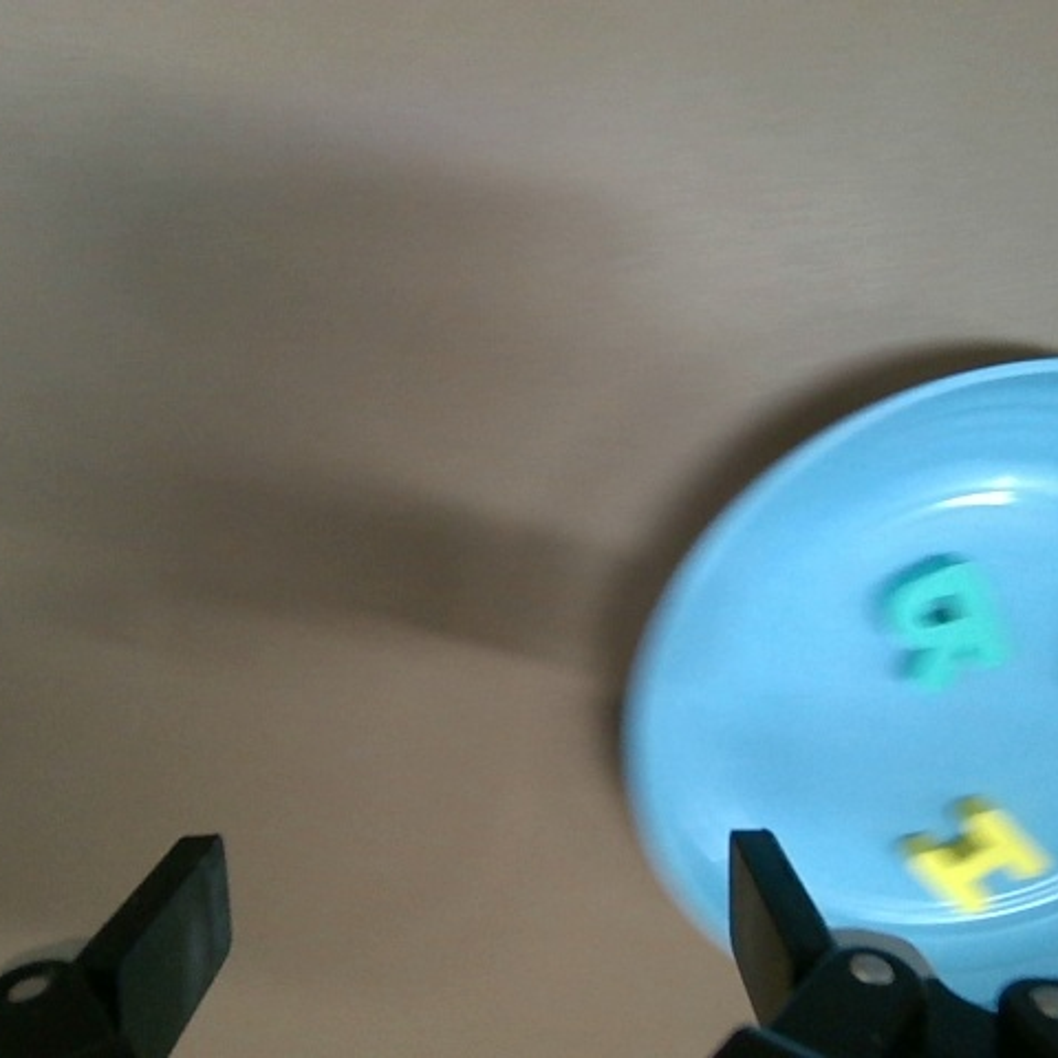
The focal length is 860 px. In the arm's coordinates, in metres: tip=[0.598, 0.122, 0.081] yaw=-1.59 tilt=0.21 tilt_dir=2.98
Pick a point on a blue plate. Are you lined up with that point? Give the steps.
Blue plate: pixel (818, 728)
Spot straight below the gripper: (503, 652)
Offset right in the picture: about 0.089 m
Offset up in the picture: about -0.019 m
Picture right, in the arm's axes = (cos(yaw), sin(yaw)) = (cos(-1.59), sin(-1.59)) = (-0.019, -1.000)
Picture up, in the arm's axes = (-sin(yaw), cos(yaw)) = (1.000, -0.019)
Move = offset right * picture right + offset up * picture up = 0.089 * (-0.019, -1.000) + (-0.019) * (1.000, -0.019) = (-0.021, -0.089) m
New position = tip + move = (0.598, 0.122) + (-0.021, -0.089) = (0.577, 0.033) m
Distance to move = sqrt((-0.021)^2 + (-0.089)^2) = 0.091 m
Lined up (within 0.02 m)? 0.091 >= 0.02, so no
